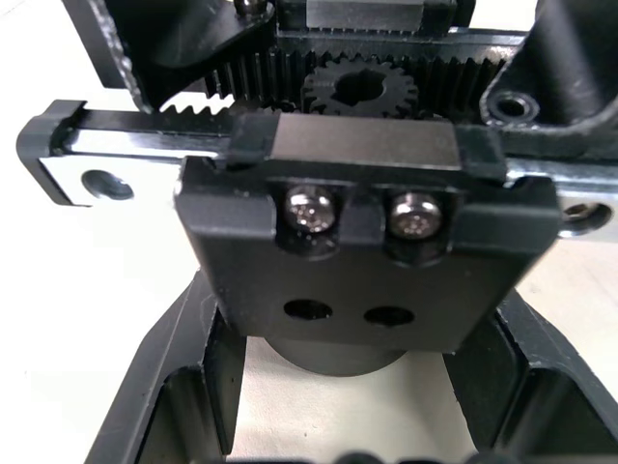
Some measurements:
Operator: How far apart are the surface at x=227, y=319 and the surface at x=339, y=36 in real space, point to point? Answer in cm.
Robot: 5.4 centimeters
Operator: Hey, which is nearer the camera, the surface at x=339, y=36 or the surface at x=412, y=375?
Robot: the surface at x=339, y=36
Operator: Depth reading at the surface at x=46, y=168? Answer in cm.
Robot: 6.0 centimeters
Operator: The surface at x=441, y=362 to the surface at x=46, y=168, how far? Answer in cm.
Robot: 9.1 centimeters
